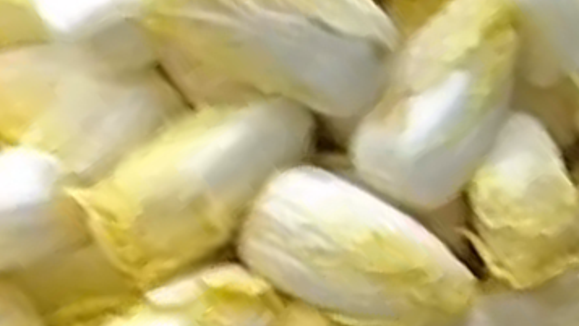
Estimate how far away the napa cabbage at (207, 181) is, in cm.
73.0
